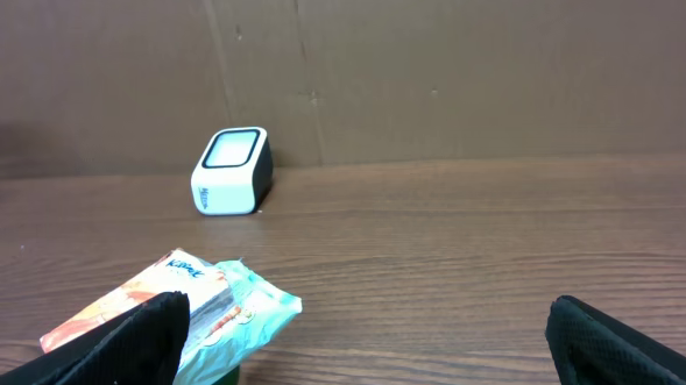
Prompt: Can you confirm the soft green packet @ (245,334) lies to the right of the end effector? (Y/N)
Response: N.

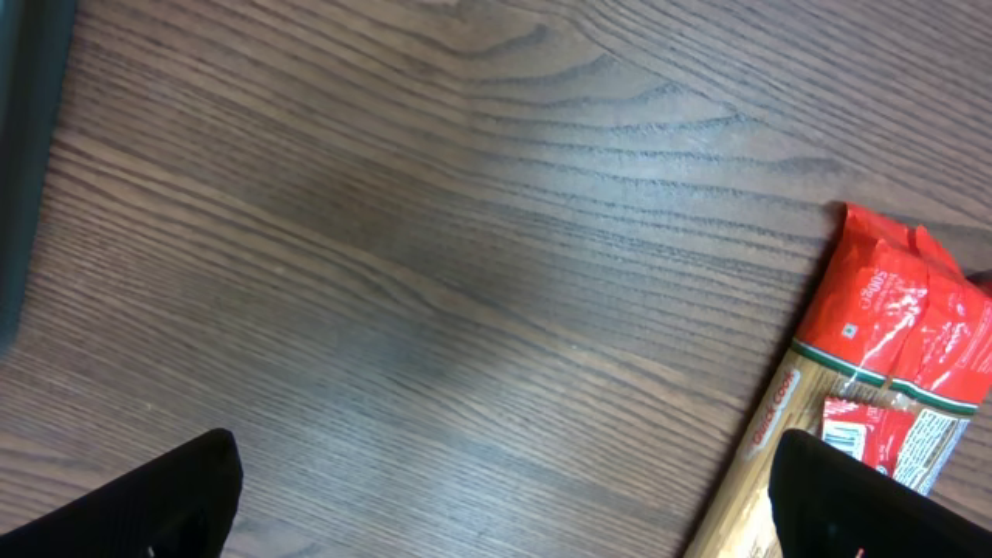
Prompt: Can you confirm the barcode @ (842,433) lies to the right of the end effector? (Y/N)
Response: Y.

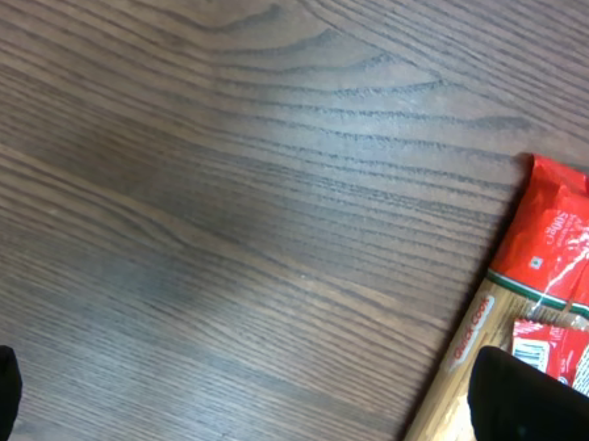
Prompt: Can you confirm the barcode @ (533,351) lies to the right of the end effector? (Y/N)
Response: Y.

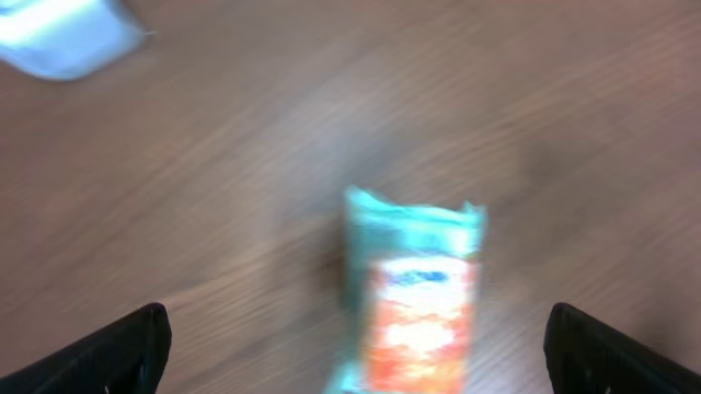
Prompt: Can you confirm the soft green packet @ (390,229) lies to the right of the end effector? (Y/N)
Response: Y.

